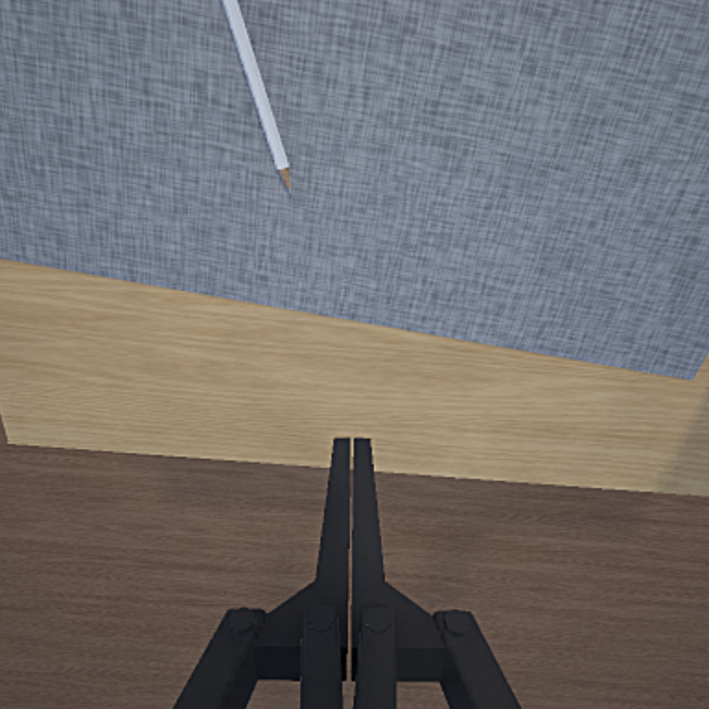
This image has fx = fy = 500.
### Tell me if pixel x=166, y=420 is farther away than pixel x=10, y=487.
no

### From this vantage point, how far off is the pencil at x=242, y=39?
9.5 in

### Tell me the distance between the camera and pixel x=636, y=407.
13.9 in

### Which has more distance from the camera: pixel x=697, y=457 or pixel x=26, y=102?
pixel x=697, y=457

### Pixel x=256, y=336 is how far from the camera?
13.2 in

### How far would I have to move to get from the pencil at x=242, y=39 to pixel x=166, y=420 in a straight line?
10.1 in

### Depth reading at pixel x=658, y=249?
11.6 in

### What distance separates pixel x=658, y=249 from pixel x=636, y=407?
4.6 in

